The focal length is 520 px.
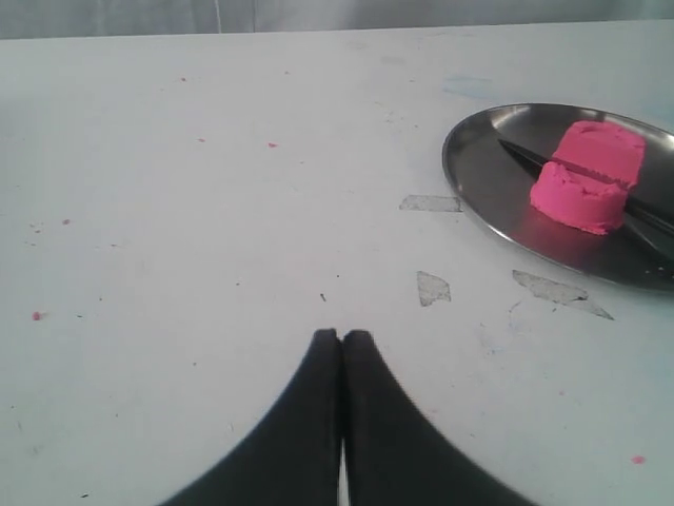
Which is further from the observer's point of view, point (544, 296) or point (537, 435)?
point (544, 296)

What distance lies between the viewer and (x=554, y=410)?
26.4 centimetres

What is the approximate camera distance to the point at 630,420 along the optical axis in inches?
10.37

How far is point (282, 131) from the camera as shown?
0.481 meters

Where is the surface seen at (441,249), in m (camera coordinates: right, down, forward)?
(0.074, 0.014, 0.361)

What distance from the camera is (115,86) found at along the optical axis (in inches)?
20.82

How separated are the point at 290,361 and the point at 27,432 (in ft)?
0.401

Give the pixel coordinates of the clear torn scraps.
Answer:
(432, 288)

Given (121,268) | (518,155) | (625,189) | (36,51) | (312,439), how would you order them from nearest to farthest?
(312,439) < (121,268) < (625,189) < (518,155) < (36,51)

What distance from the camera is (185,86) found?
54.4cm

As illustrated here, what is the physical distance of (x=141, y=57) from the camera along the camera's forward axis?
23.64 inches

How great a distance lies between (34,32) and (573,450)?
75.4 centimetres

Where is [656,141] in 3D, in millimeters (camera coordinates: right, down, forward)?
(303, -83, 495)

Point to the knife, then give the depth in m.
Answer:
(523, 155), 0.466 m

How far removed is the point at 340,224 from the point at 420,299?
88 mm

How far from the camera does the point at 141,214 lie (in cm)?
36.6

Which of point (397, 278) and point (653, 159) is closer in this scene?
point (397, 278)

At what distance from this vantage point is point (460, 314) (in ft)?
1.024

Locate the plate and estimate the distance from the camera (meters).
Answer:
(479, 174), 0.440 meters

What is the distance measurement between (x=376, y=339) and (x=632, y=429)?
0.133m
